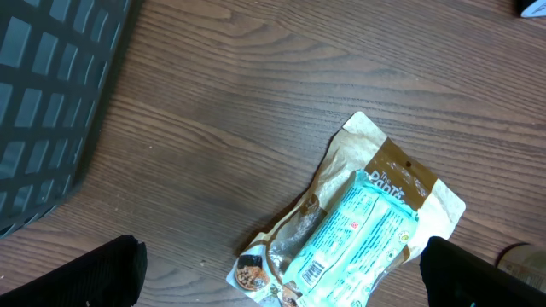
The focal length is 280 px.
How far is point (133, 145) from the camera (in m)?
0.298
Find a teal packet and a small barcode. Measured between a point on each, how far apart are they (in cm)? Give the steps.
Teal packet: at (363, 234), depth ≈ 25.2 cm
Small barcode: at (313, 271), depth ≈ 25.6 cm
Gap in the image plane ≈ 5.7 cm
Depth gap = 25.6 - 25.2 = 0.4 cm
Total distance = sqrt(gap in the image plane^2 + depth gap^2) = sqrt(5.7^2 + 0.4^2) = 5.7 cm
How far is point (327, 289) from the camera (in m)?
0.253
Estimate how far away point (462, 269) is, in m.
0.073
